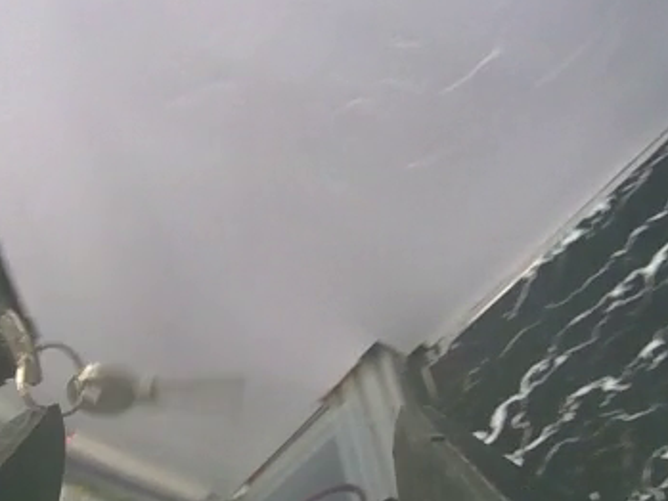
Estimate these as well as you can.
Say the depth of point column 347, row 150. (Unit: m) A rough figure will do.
0.75 metres
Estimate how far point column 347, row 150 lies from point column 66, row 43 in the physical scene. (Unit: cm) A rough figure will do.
26 centimetres
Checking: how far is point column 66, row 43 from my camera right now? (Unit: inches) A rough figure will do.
26 inches
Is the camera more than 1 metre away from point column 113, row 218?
No
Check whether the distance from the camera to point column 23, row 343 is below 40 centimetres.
Yes
